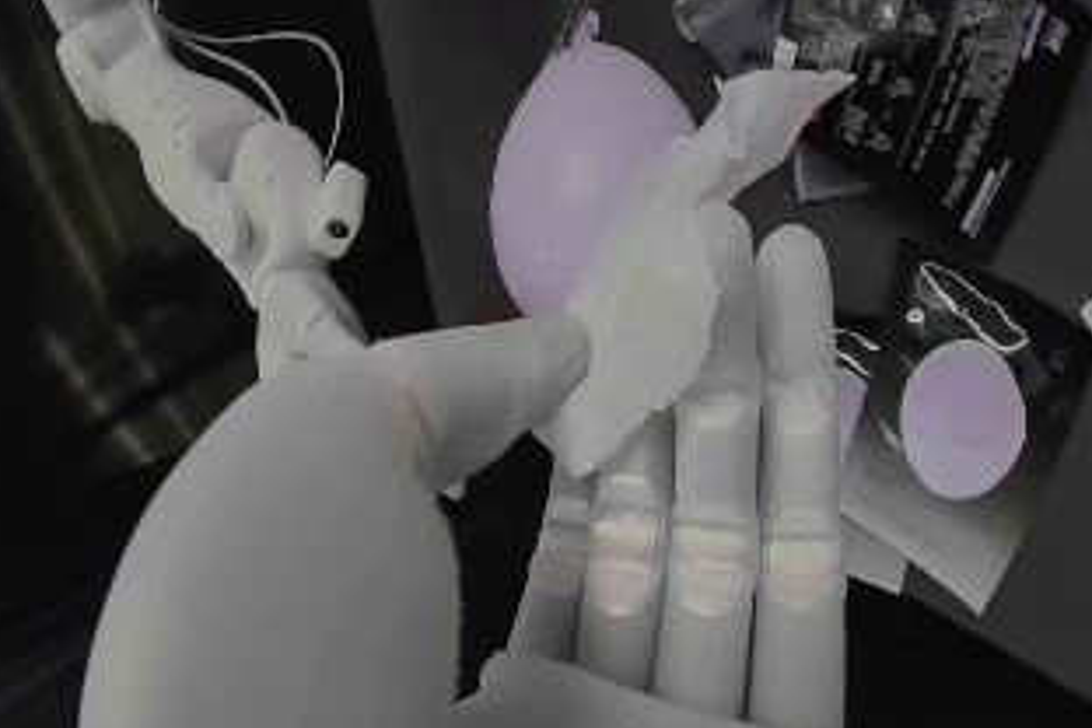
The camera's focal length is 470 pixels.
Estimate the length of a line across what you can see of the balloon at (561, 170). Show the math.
True size ≈ 14.2 cm
Edges: (498, 256), (643, 63)
Size in pixels = √((643 - 498)² + (256 - 63)²) = 241 px
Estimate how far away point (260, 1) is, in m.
0.951
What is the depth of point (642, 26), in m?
0.308
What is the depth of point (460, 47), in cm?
51.0
